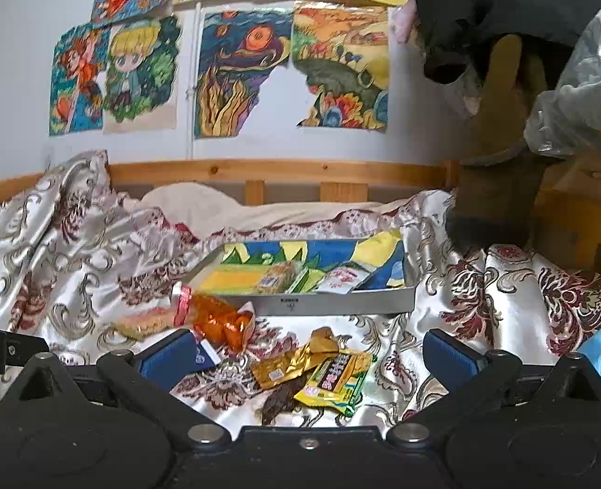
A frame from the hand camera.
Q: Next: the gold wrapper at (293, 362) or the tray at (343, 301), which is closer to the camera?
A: the gold wrapper
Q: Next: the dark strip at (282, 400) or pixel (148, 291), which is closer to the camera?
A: the dark strip at (282, 400)
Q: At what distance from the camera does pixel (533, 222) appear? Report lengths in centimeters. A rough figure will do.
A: approximately 49 centimeters
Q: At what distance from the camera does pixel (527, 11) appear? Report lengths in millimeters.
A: approximately 371 millimeters
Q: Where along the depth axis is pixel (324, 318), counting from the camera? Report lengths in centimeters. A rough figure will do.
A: approximately 45 centimeters
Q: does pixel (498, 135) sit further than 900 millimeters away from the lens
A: no
